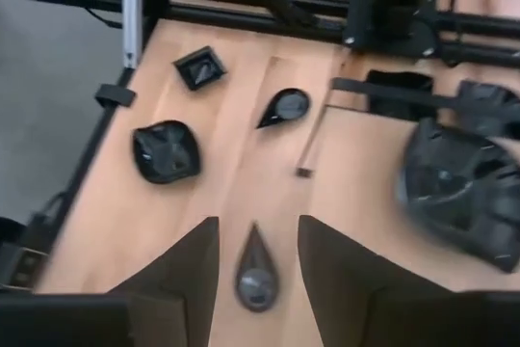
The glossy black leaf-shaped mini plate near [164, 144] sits 31.1cm from the gripper's fingertips.
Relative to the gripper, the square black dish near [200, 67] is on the left.
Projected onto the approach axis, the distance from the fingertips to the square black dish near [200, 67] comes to 38.9cm.
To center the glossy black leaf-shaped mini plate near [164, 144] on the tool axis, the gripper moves 9.7cm left and 4.6cm down.
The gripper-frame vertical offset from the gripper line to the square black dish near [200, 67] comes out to 4.4cm up.
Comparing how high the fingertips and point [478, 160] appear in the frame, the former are lower.
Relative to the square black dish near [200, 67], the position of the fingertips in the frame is lower.
